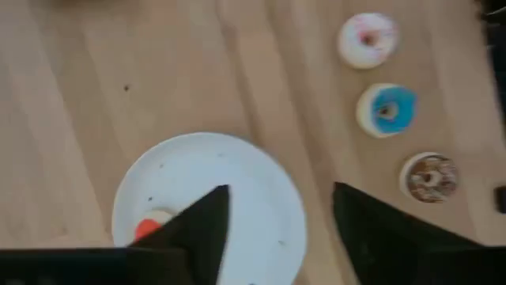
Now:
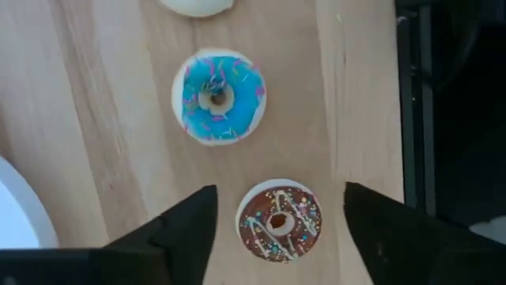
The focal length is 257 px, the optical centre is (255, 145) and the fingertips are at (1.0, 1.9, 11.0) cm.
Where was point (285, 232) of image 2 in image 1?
[433, 183]
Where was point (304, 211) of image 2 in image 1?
[446, 168]
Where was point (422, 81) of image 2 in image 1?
out of view
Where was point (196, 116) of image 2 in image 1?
[377, 121]
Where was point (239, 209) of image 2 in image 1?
[402, 173]
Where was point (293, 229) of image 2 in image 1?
[439, 180]
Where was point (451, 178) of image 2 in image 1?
out of view
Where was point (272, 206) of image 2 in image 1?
[425, 168]
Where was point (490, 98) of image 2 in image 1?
out of view
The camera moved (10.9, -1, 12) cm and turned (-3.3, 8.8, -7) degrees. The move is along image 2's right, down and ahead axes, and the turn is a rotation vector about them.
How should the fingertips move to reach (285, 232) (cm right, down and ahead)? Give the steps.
Match in image 1: (433, 183)
Lens distortion: small
Without the rotation = (433, 183) rotated by (3.3, -8.8, 7) degrees = (374, 183)
Shift in x = 374 - 285 = 89 px
Pixels from centre = 374 - 255 = 119 px
Depth = (focal length × move right - pixels from centre × move ahead) / shift = (257 × 10.9 - 119 × 12) / 89 = (2801.3 - 1428) / 89 = 1373.3 / 89 = 15.4 cm
Right of the camera = (x - centre x) × depth / focal length = (285 - 255) × 15.4 / 257 = 1.8 cm
Down from the camera = (y - centre y) × depth / focal length = (232 - 145) × 15.4 / 257 = 5.2 cm
From the fingertips = (right, down, depth) - fingertips = (1.8, 5.2, 15.4) - (1.0, 1.9, 11.0) = (0.8, 3.3, 4.4) cm
Would the fingertips close on that exact spot? no
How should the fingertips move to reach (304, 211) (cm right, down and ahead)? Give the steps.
Match in image 1: (446, 168)
Lens distortion: small
Without the rotation = (446, 168) rotated by (3.3, -8.8, 7) degrees = (387, 170)
Shift in x = 387 - 304 = 83 px
Pixels from centre = 387 - 255 = 132 px
Depth = (focal length × move right - pixels from centre × move ahead) / shift = (257 × 10.9 - 132 × 12) / 83 = (2801.3 - 1584) / 83 = 1217.3 / 83 = 14.7 cm
Right of the camera = (x - centre x) × depth / focal length = (304 - 255) × 14.7 / 257 = 2.8 cm
Down from the camera = (y - centre y) × depth / focal length = (211 - 145) × 14.7 / 257 = 3.8 cm
From the fingertips = (right, down, depth) - fingertips = (2.8, 3.8, 14.7) - (1.0, 1.9, 11.0) = (1.8, 1.9, 3.7) cm
Would the fingertips close on that exact spot? no
